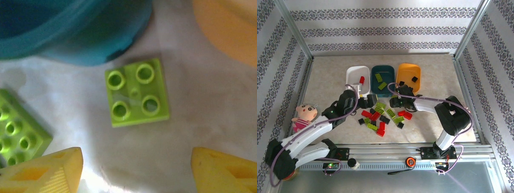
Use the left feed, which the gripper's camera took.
The left-right offset of the teal tub at [64, 26] with respect to the end effector is 2.2 centimetres to the left.
To point right at the lime brick at [136, 93], I need to shift 0.1 centimetres to the left and 3.5 centimetres up.
The z-distance from the camera to the lime brick at [136, 93] is 8.6 centimetres.
